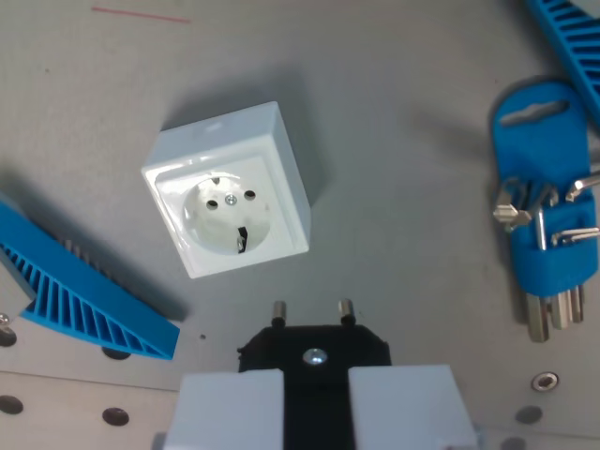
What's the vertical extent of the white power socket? 5.2 cm
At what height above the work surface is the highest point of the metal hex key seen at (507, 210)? 5.3 cm
